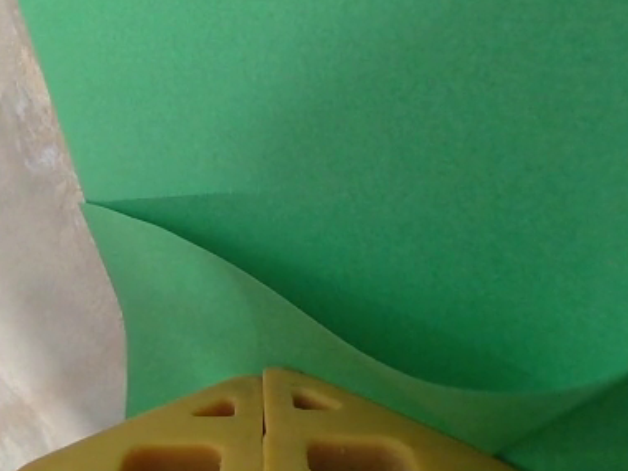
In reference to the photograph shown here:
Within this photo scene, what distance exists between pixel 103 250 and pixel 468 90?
0.268ft

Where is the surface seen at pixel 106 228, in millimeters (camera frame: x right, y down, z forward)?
(-36, -1, 111)

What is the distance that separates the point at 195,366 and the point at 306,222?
46 millimetres

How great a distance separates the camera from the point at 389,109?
60 millimetres

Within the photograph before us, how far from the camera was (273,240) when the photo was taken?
0.080 meters

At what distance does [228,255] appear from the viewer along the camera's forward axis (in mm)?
89

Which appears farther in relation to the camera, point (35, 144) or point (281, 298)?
point (35, 144)

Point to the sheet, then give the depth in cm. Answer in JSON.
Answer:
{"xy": [402, 73], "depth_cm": 5.7}

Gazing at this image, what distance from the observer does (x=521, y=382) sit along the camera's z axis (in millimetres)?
64

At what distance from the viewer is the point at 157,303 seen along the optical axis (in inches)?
4.31

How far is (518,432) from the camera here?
2.64 inches

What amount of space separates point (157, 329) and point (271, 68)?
0.062m

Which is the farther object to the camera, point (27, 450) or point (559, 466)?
point (27, 450)

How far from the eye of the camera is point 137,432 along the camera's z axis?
7.5cm

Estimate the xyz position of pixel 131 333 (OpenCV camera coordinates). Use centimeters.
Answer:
(-3.5, 1.8, 12.3)

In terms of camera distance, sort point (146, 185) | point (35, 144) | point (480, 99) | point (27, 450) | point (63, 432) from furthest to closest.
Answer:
point (27, 450), point (63, 432), point (35, 144), point (146, 185), point (480, 99)

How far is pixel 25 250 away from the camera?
0.151 metres
